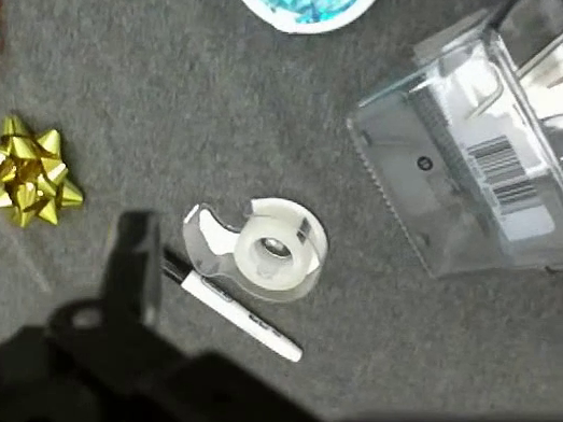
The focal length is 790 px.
The surface at column 331, row 269 has a depth from the camera of 45.4 centimetres.
The surface at column 59, row 237 has a depth from the camera of 50.5 centimetres.
The surface at column 228, row 380 has a depth from the camera of 9.5 centimetres.
The surface at column 138, row 164 has a depth from the camera of 45.6 centimetres.
